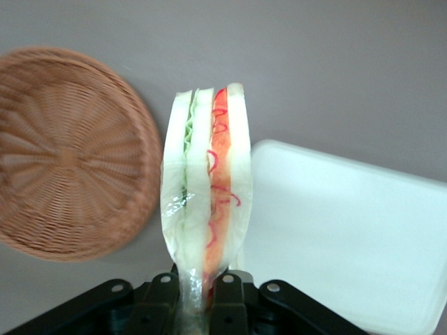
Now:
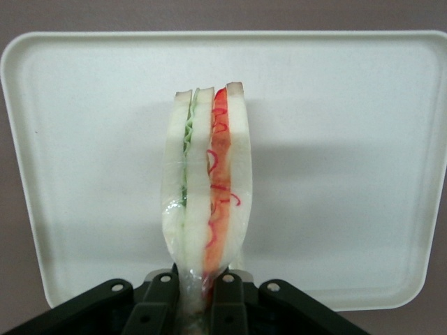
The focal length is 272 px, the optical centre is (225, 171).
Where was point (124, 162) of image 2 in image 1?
[289, 214]
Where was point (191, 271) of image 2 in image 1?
moved
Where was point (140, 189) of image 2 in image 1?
[292, 231]
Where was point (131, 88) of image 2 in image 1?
[309, 178]
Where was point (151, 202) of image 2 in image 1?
[295, 239]
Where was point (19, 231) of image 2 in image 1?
hidden
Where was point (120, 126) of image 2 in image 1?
[295, 195]
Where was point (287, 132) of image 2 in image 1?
[382, 222]
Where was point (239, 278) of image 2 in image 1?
on the gripper
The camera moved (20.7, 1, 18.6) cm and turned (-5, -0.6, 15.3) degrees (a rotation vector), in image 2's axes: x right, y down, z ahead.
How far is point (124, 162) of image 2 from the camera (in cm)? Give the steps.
Same point in image 1: (289, 214)
Lens distortion: small
Without the rotation = (289, 214) rotated by (5, 0.6, -15.3) degrees = (297, 172)
Shift in x = 297 − 124 = 173 px
Pixels from centre = 297 − 225 = 72 px
Depth = (focal length × move right − pixels from centre × move ahead) / shift = (272 × 20.7 − 72 × 18.6) / 173 = (5630.4 − 1339.2) / 173 = 4291.2 / 173 = 24.8 cm
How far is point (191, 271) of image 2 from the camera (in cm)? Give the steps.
Same point in image 1: it moved, so can't triangulate
Estimated depth ≈ 11.8 cm
